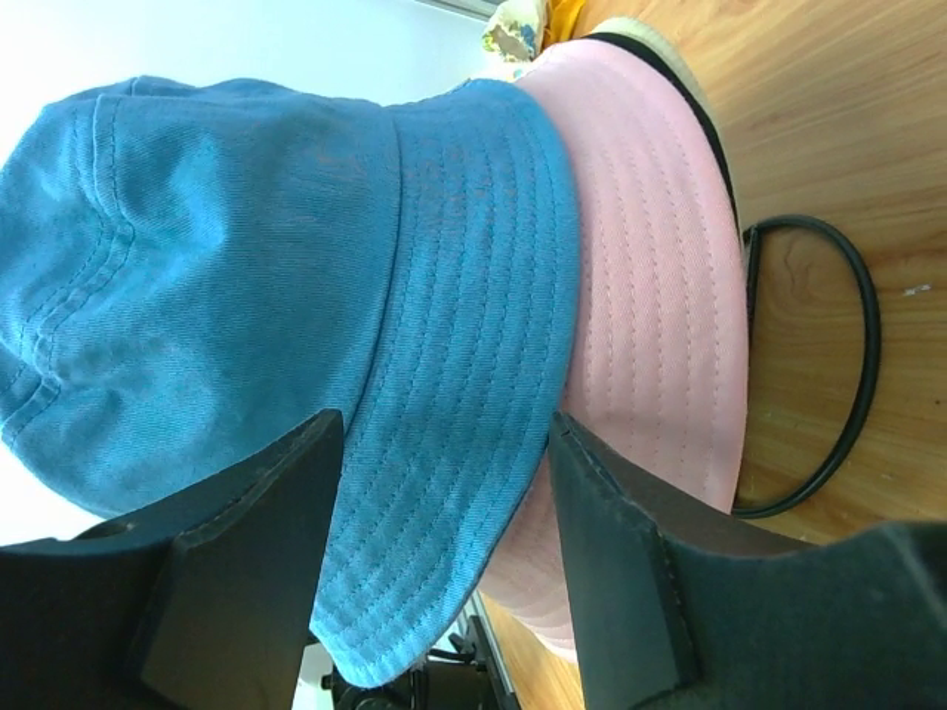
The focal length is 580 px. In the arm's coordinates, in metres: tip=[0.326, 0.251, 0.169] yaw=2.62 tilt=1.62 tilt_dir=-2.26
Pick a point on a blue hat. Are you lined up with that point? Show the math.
Blue hat: at (238, 258)
Where the gripper would land if lowered vertically: (476, 433)
Offset right in the picture ≈ 0.019 m, ignoring height (the point only appears left of the landing spot because of the viewpoint)
Offset up in the picture ≈ 0.025 m
Picture right, in the arm's axes = (cos(yaw), sin(yaw)) = (cos(2.62), sin(2.62)) = (-0.867, 0.498)
Picture up, in the arm's axes = (-sin(yaw), cos(yaw)) = (-0.498, -0.867)
Move = offset right · picture right + offset up · picture up = 0.019 · (-0.867, 0.498) + 0.025 · (-0.498, -0.867) = (-0.029, -0.012) m
New position = tip + move = (0.326, 0.251) + (-0.029, -0.012) = (0.297, 0.239) m
Length of the move = √((-0.029)² + (-0.012)²) = 0.031 m
Lined up (within 0.02 m)? 0.031 ≥ 0.02, so no
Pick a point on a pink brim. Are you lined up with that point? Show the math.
Pink brim: at (656, 383)
Where the gripper would land if lowered vertically: (476, 433)
Offset right in the picture ≈ 0.025 m
Offset up in the picture ≈ 0.004 m
Picture right, in the arm's axes = (cos(yaw), sin(yaw)) = (cos(2.62), sin(2.62)) = (-0.867, 0.498)
Picture up, in the arm's axes = (-sin(yaw), cos(yaw)) = (-0.498, -0.867)
Move = offset right · picture right + offset up · picture up = 0.025 · (-0.867, 0.498) + 0.004 · (-0.498, -0.867) = (-0.024, 0.009) m
New position = tip + move = (0.326, 0.251) + (-0.024, 0.009) = (0.302, 0.260) m
Length of the move = √((-0.024)² + 0.009²) = 0.026 m
Lined up (within 0.02 m)? 0.026 ≥ 0.02, so no
